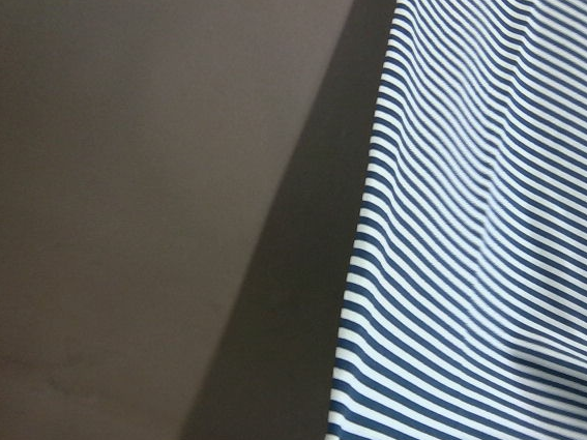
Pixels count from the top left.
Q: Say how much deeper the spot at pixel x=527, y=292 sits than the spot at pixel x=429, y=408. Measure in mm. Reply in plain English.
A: The extra depth of the spot at pixel x=527, y=292 over the spot at pixel x=429, y=408 is 40 mm.
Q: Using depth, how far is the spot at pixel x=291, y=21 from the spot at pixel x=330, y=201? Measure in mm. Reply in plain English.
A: The distance of the spot at pixel x=291, y=21 from the spot at pixel x=330, y=201 is about 97 mm.
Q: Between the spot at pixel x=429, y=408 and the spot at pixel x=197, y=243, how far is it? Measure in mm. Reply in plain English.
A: The distance from the spot at pixel x=197, y=243 to the spot at pixel x=429, y=408 is 130 mm.
